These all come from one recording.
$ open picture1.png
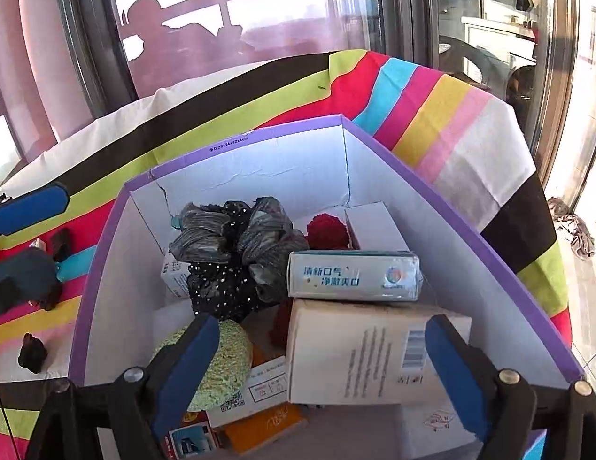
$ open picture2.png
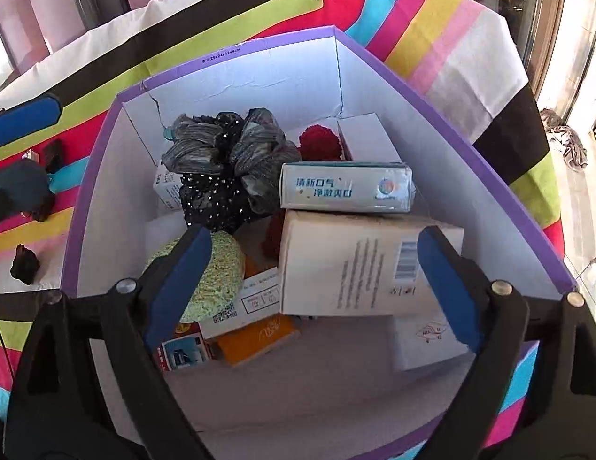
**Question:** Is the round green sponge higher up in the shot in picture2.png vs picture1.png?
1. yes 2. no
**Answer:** 1. yes

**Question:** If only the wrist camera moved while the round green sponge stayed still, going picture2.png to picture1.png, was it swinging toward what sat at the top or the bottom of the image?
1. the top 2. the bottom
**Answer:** 1. the top

